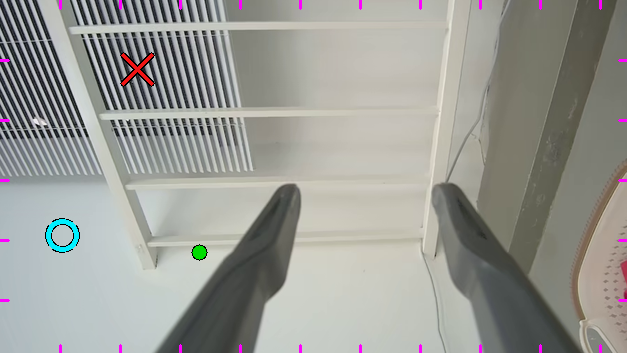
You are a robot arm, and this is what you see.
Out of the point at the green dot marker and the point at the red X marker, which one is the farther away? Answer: the point at the green dot marker
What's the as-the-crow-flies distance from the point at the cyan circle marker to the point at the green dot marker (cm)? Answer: 44.1 cm
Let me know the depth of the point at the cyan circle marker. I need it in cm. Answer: 115.0 cm
